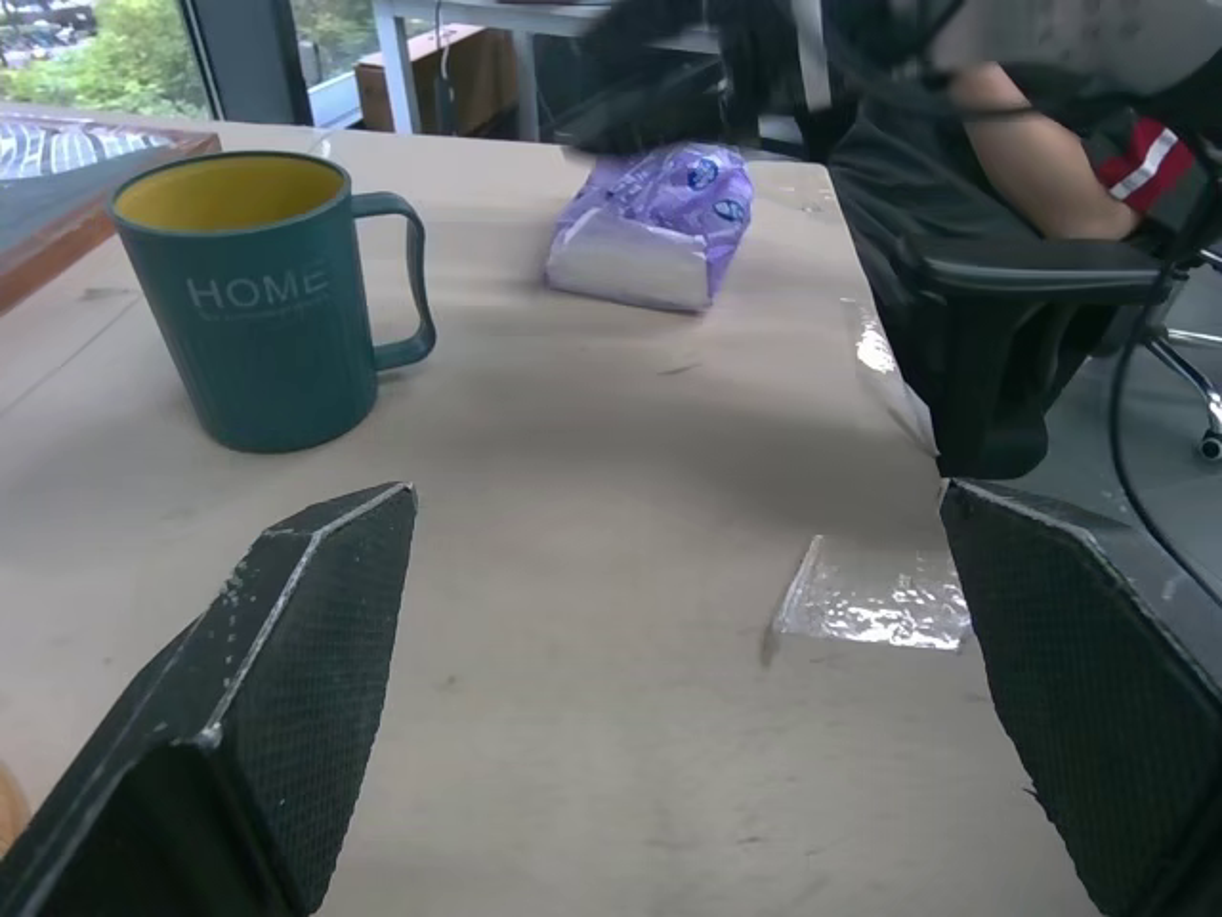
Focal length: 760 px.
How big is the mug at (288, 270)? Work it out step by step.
True size ≈ 11.1 cm
Edge pixels: (238, 153), (355, 425)
Size in pixels = √((355 − 238)² + (425 − 153)²) = 296 px
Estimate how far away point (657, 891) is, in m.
0.171
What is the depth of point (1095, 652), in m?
0.069
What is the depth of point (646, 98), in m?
0.275
